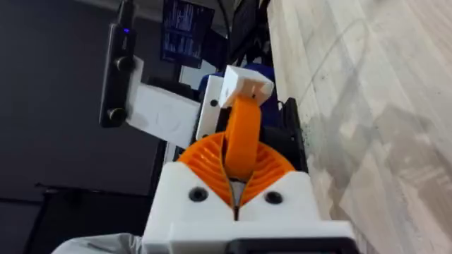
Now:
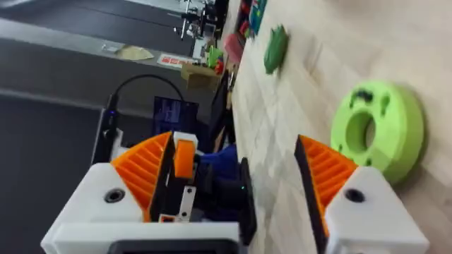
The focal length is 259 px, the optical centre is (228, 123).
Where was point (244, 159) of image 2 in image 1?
[291, 99]
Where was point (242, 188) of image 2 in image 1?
[292, 138]
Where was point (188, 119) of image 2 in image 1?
[201, 28]
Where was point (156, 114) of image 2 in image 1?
[165, 19]
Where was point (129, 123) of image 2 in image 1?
[134, 26]
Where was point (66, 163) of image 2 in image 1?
[70, 66]
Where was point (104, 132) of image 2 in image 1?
[117, 62]
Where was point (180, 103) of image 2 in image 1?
[193, 7]
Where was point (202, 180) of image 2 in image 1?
hidden
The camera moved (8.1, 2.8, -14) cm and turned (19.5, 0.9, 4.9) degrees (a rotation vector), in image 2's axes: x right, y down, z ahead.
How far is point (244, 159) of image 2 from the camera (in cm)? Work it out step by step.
Same point in image 1: (291, 99)
Lens distortion: small
Corrected for the turn = (291, 99) rotated by (-19.5, -0.9, -4.9) degrees = (290, 183)
Disparity in x = 290 - 244 = 46 px
Pixels from centre = 290 - 228 = 62 px
Depth = (focal length * move right - pixels from centre * move ahead) / disparity = (259 * 8.1 - 62 * (-14)) / 46 = (2097.9 - (-868)) / 46 = 2965.9 / 46 = 64.5 cm
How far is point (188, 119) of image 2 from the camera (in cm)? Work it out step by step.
Same point in image 1: (201, 28)
Lens distortion: small
Corrected for the turn = (201, 28) rotated by (-19.5, -0.9, -4.9) degrees = (195, 123)
Disparity in x = 195 - 188 = 7 px, too small to triangulate
Estimated depth ~ 230.1 cm
